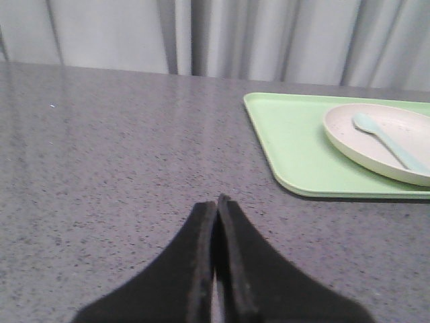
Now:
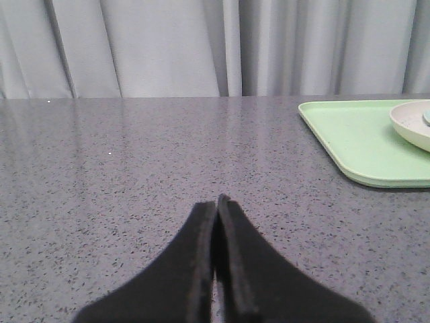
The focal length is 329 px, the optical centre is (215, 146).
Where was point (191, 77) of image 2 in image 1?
[139, 51]
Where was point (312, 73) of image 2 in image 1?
[260, 58]
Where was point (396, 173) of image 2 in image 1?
[321, 181]
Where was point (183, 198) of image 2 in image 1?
[127, 202]
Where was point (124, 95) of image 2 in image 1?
[65, 62]
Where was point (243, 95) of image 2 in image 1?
[192, 74]
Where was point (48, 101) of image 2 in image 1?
out of view
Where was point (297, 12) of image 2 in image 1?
out of view
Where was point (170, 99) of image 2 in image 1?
[117, 73]
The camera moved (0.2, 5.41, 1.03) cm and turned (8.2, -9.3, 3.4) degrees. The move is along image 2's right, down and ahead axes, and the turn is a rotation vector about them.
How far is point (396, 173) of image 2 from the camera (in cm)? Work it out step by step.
In image 1: (321, 181)
Lens distortion: small
Without the rotation = (321, 181) rotated by (-8.2, 9.3, -3.4) degrees = (391, 225)
Disparity in y = 225 - 173 = 52 px
Pixels from centre = 225 - 146 = 79 px
Depth = (focal length * move down - pixels from centre * move ahead) / disparity = (329 * 5.41 - 79 * 1.03) / 52 = (1779.89 - 81.37) / 52 = 1698.52 / 52 = 32.7 cm
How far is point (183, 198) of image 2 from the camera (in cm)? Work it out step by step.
In image 1: (127, 202)
Lens distortion: small
Without the rotation = (127, 202) rotated by (-8.2, 9.3, -3.4) degrees = (185, 253)
Disparity in y = 253 - 198 = 55 px
Pixels from centre = 253 - 146 = 107 px
Depth = (focal length * move down - pixels from centre * move ahead) / disparity = (329 * 5.41 - 107 * 1.03) / 55 = (1779.89 - 110.21) / 55 = 1669.68 / 55 = 30.4 cm
